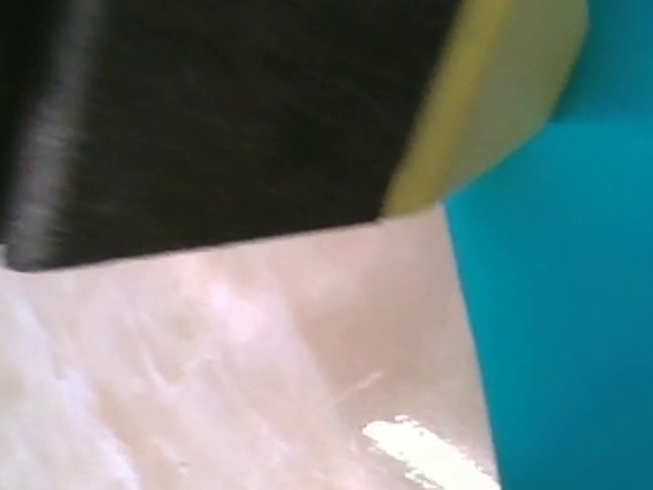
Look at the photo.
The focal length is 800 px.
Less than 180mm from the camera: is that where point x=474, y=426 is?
yes
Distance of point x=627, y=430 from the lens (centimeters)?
The depth is 9.7cm.
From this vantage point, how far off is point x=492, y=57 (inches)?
That's 2.9in.
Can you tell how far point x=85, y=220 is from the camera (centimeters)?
Looks like 6.4cm.
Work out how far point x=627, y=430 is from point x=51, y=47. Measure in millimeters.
It comes to 79mm.
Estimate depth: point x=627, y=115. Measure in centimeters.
I'd estimate 9.9cm.
